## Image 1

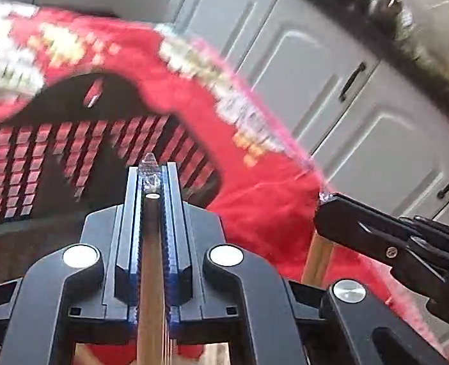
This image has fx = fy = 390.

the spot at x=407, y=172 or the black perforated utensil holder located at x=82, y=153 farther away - the spot at x=407, y=172
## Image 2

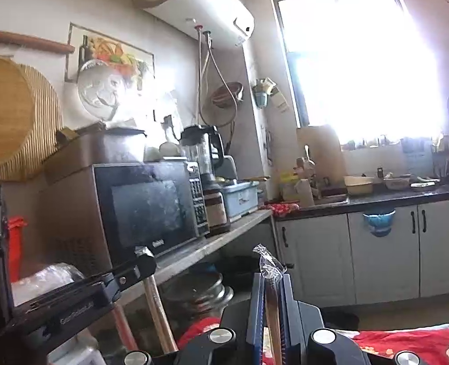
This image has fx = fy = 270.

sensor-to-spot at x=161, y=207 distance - 30.9 inches
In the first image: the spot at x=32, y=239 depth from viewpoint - 8.5 inches
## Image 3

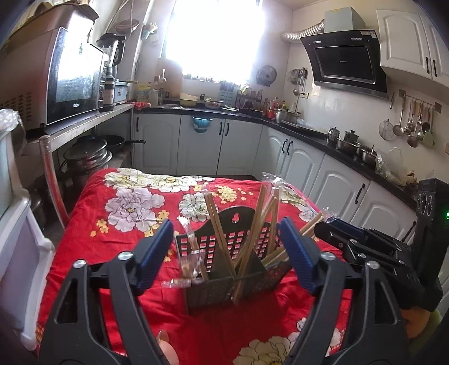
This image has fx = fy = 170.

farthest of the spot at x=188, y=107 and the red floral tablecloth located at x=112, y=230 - the spot at x=188, y=107
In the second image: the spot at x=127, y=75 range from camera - 47.9 inches
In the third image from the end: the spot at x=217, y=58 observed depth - 29.2 inches
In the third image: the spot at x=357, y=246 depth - 4.2 inches
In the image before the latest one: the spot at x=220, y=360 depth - 2.7 inches
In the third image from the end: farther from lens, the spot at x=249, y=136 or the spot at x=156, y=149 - the spot at x=249, y=136
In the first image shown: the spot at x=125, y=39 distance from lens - 23.1 inches
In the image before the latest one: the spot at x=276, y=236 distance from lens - 60.8 inches
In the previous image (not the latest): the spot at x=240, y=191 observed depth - 53.9 inches
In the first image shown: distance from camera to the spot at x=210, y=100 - 23.6 inches
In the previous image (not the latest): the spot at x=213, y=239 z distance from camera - 37.7 inches
